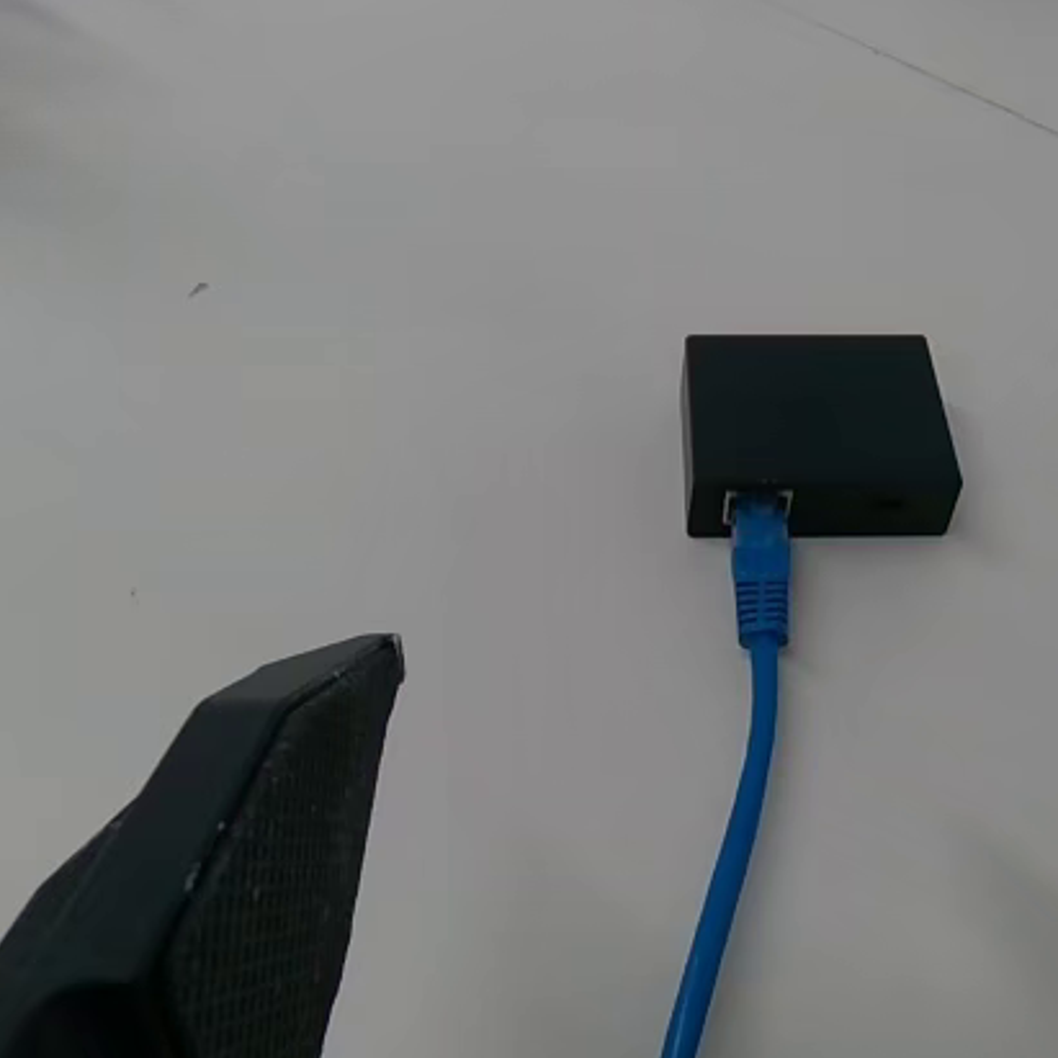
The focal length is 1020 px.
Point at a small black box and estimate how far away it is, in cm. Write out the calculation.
Location: (822, 418)
Edge pixels: (686, 436), (948, 433)
Apparent size = √((948 - 686)² + (436 - 433)²) = 262 px
Real size ≈ 5.4 cm
Distance = focal length × real size / apparent size = 1020 × 5.4 / 262 = 21.0 cm
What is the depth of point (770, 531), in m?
0.200
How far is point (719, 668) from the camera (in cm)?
19.4
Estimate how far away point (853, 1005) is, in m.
0.151
